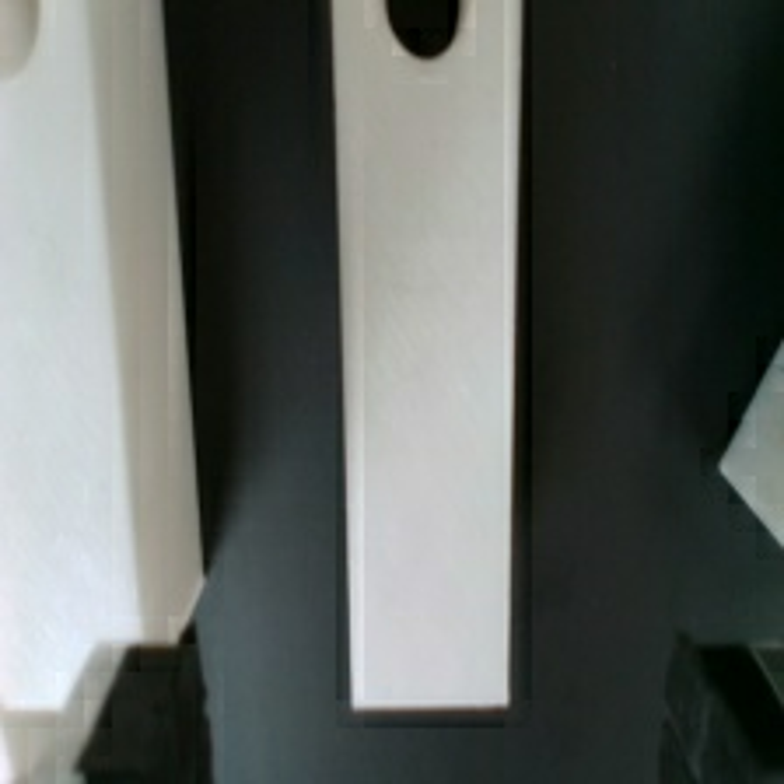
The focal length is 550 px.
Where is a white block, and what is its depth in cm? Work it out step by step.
Pixel: (428, 155)
Opposite edges: (344, 355), (512, 355)
Apparent size = 512 − 344 = 168 px
Physical size ≈ 2.9 cm
Depth = focal length × physical size / apparent size = 550 × 2.9 / 168 = 9.5 cm
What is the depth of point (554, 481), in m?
0.132
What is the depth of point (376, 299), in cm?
9.5
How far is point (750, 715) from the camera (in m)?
0.071
